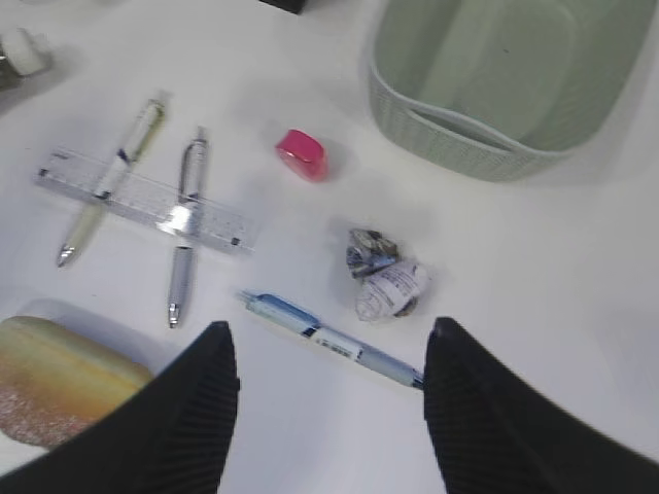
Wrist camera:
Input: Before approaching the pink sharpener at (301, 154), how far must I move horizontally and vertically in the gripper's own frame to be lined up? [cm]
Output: 1.3 cm left, 2.5 cm down
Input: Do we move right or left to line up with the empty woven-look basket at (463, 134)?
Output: Right
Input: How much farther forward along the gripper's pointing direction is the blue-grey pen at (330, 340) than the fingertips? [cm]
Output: 17.7 cm
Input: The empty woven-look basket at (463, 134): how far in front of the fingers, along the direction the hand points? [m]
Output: 0.200 m
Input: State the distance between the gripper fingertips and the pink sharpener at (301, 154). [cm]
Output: 23.9 cm
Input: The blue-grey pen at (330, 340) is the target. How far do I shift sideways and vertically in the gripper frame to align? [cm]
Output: 0.5 cm right, 13.5 cm down
